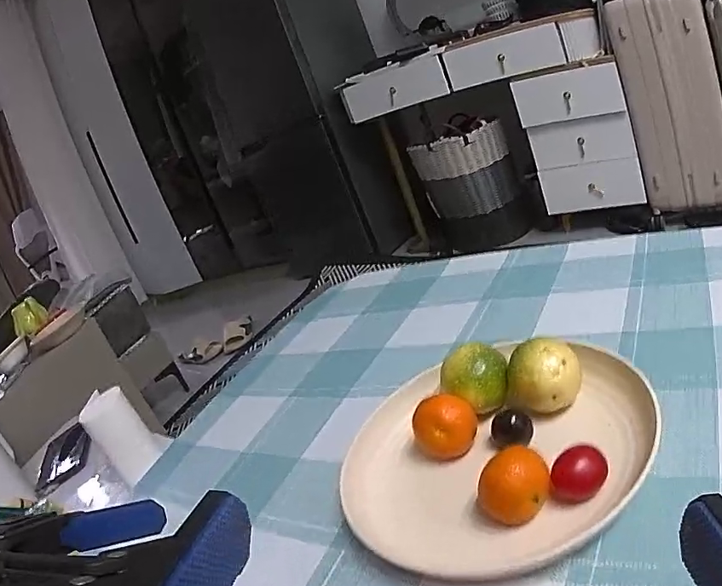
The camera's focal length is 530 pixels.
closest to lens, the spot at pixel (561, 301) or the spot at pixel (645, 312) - the spot at pixel (645, 312)
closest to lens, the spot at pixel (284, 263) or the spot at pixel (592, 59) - the spot at pixel (592, 59)
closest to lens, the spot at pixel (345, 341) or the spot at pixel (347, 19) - the spot at pixel (345, 341)
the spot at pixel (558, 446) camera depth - 27 centimeters
